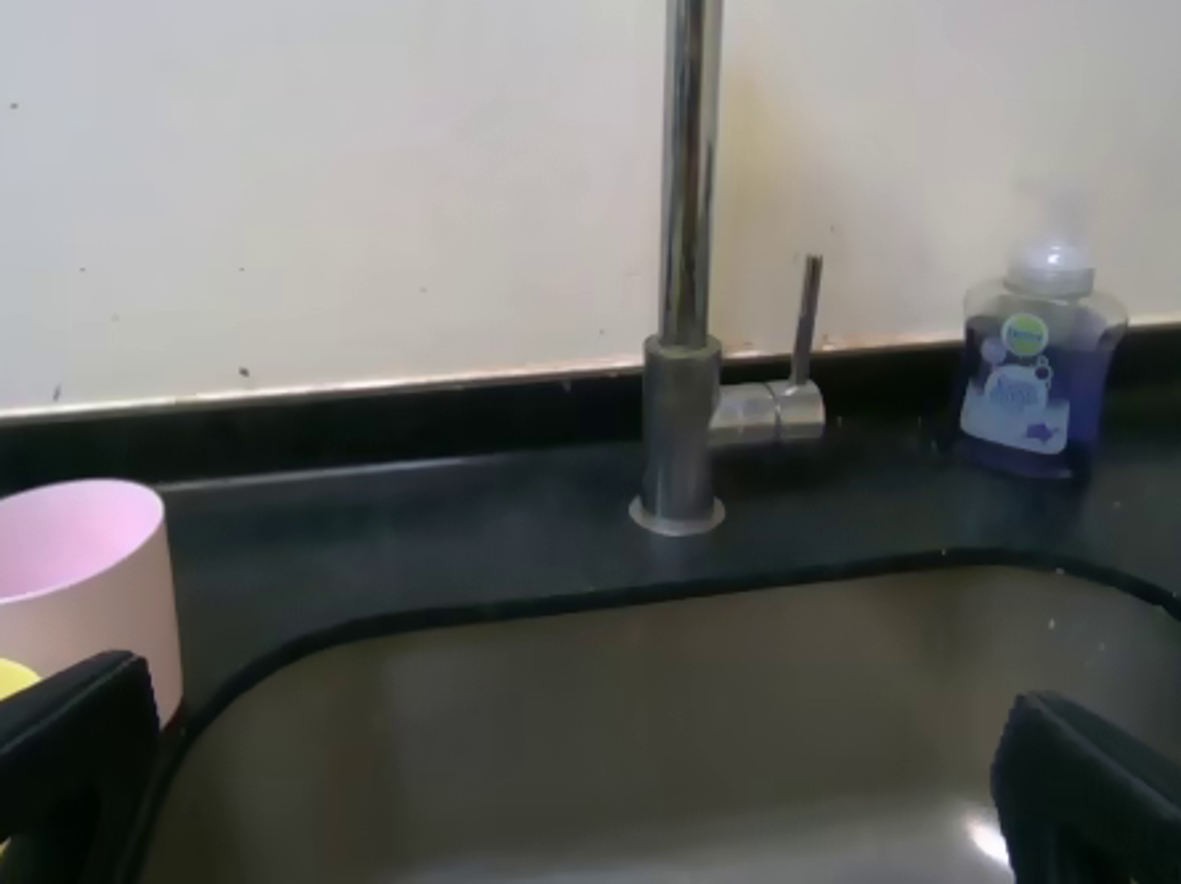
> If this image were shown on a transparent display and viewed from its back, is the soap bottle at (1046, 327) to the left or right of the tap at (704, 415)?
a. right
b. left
b
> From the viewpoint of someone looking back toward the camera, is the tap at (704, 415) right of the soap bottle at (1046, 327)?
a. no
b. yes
b
